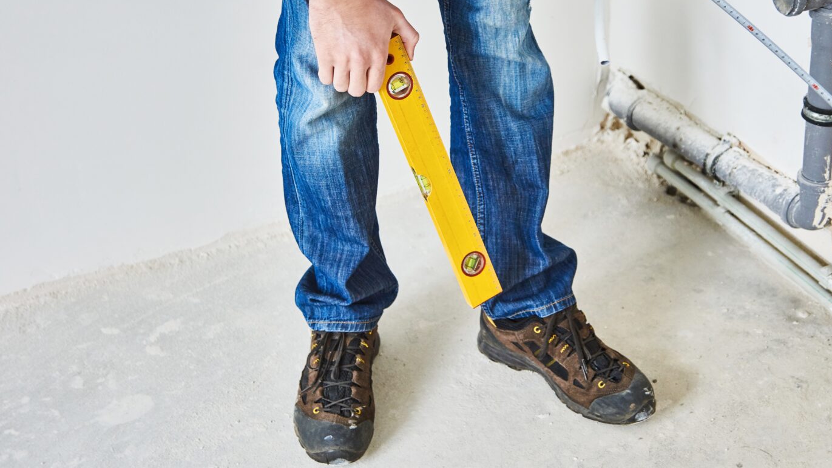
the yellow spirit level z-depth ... 5.7ft
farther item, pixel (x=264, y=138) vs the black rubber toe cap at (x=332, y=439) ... pixel (x=264, y=138)
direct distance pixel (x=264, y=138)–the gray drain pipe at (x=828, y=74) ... 3.0ft
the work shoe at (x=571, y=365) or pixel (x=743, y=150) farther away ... pixel (x=743, y=150)
